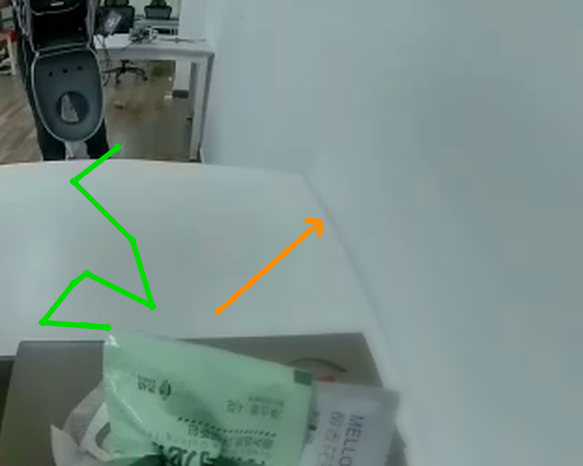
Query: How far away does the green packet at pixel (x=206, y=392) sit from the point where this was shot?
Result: 0.092 m
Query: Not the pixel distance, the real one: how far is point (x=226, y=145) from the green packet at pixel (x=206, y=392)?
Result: 1.237 m
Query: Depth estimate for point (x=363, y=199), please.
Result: 0.393 m
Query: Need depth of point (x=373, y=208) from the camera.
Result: 0.376 m
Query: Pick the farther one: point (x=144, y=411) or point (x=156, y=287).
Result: point (x=156, y=287)
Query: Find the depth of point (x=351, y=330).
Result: 0.300 m
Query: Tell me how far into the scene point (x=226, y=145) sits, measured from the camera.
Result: 1.225 m
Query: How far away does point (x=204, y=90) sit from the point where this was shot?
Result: 1.829 m
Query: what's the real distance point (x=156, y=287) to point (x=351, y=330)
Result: 0.212 m
